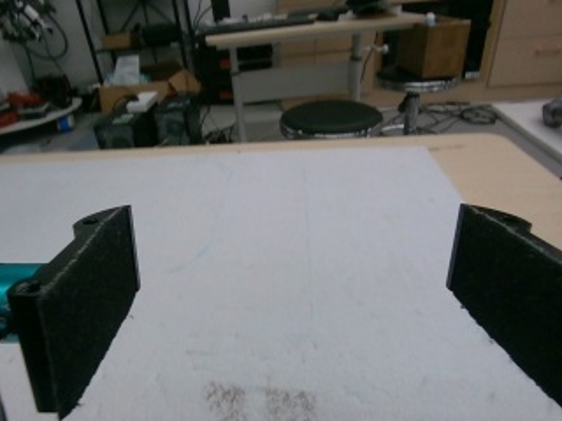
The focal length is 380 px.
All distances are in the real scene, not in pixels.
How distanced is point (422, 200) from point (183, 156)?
0.25m

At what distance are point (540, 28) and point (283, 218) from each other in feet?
8.98

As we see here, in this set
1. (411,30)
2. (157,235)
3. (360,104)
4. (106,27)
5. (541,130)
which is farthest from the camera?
(106,27)

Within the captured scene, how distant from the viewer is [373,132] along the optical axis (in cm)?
114.8

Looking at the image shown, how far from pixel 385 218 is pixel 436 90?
4.395ft

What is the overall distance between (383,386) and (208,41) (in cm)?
136.3

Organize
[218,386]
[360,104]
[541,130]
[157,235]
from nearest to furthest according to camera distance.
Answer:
1. [218,386]
2. [157,235]
3. [360,104]
4. [541,130]

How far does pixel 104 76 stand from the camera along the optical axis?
9.844 ft

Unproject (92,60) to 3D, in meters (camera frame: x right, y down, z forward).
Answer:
(-1.535, -1.222, 2.981)

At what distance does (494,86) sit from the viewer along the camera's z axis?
252.7cm

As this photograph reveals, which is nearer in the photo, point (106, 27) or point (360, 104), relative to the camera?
point (360, 104)

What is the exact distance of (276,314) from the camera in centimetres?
21.9

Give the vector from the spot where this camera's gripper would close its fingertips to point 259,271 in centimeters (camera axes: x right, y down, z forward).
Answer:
(-1.5, 3.4, 13.9)

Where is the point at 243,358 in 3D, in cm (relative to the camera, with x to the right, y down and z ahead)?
(-2.0, 7.6, 19.4)

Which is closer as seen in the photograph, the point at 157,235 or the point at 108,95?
the point at 157,235

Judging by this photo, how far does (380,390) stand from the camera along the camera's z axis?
177 millimetres

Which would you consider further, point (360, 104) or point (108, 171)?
point (360, 104)

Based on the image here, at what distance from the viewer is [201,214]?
0.32m

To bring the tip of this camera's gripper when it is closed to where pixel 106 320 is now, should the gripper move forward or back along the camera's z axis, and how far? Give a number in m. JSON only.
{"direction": "back", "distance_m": 0.030}

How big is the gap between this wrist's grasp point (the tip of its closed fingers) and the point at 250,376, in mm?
105

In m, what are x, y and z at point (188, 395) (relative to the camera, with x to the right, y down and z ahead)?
(-0.044, 0.088, 0.177)

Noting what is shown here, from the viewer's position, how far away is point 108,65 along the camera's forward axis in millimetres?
3016

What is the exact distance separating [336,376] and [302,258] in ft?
0.30

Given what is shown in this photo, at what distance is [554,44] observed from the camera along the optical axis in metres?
2.37

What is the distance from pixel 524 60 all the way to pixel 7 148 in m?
3.33

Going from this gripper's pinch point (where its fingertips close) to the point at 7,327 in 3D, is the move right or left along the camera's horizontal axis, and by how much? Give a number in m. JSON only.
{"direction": "left", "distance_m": 0.049}

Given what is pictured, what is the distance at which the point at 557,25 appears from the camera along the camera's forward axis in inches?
90.92
